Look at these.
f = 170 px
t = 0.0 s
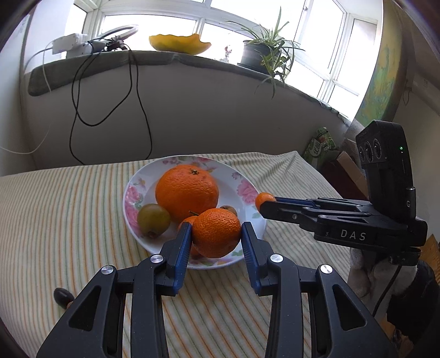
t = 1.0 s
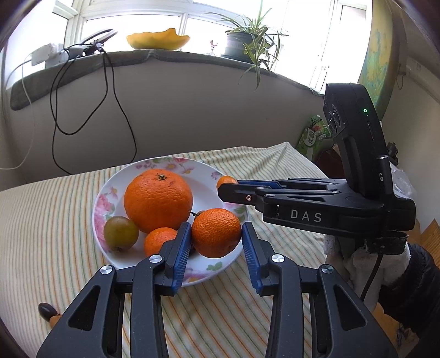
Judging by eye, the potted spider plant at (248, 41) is 33.8 centimeters from the camera.
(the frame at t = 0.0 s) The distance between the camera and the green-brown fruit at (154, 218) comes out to 14.8 centimeters.
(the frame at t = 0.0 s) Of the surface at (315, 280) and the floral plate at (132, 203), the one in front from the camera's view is the surface at (315, 280).
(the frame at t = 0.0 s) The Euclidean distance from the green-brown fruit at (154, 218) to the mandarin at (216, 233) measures 7.1 centimeters.
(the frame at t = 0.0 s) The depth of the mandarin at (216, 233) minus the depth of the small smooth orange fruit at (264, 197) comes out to -6.7 centimeters.
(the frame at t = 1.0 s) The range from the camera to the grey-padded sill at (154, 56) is 29.9 centimeters.
